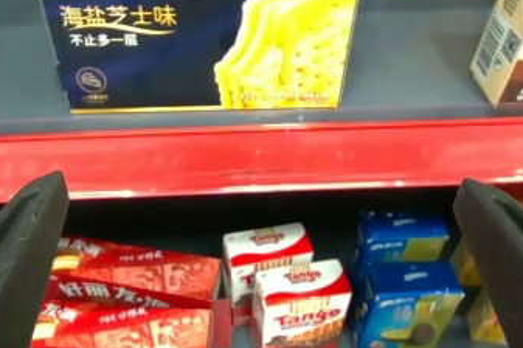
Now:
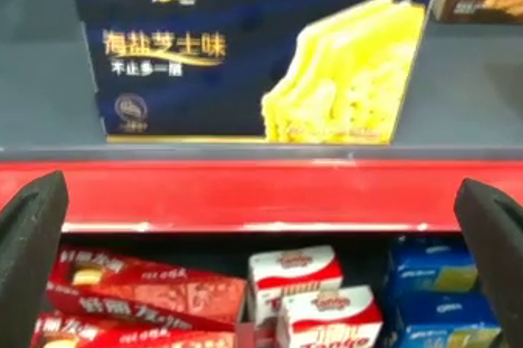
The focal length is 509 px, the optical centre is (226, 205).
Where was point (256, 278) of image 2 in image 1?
[230, 256]
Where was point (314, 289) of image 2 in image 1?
[286, 264]
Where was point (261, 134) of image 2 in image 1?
[216, 102]
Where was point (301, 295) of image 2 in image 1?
[274, 270]
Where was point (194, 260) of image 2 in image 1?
[169, 241]
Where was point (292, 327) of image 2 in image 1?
[265, 300]
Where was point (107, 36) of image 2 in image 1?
[64, 9]
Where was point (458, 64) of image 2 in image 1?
[406, 35]
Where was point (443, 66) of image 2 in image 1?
[391, 37]
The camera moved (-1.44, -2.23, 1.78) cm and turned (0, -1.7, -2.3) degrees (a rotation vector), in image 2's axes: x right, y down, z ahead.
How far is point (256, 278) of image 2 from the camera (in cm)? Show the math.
Match in image 1: (230, 256)
Lens distortion: small
Without the rotation = (230, 256) rotated by (0, 1.7, 2.3) degrees = (243, 256)
Parallax in y = 256 - 278 = -22 px
Pixels from centre = 256 - 205 = 51 px
Depth = (focal length · move down - pixels from centre · move ahead) / parallax = (509 · (-2.23) - 51 · 1.78) / (-22) = (-1135.07 - 90.78) / (-22) = -1225.85 / (-22) = 55.7 cm
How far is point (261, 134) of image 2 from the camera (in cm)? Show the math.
Match in image 1: (216, 102)
Lens distortion: small
Without the rotation = (216, 102) rotated by (0, 1.7, 2.3) degrees = (235, 102)
Parallax in y = 102 - 134 = -32 px
Pixels from centre = 102 - 205 = -103 px
Depth = (focal length · move down - pixels from centre · move ahead) / parallax = (509 · (-2.23) - (-103) · 1.78) / (-32) = (-1135.07 - (-183.34)) / (-32) = -951.73 / (-32) = 29.7 cm
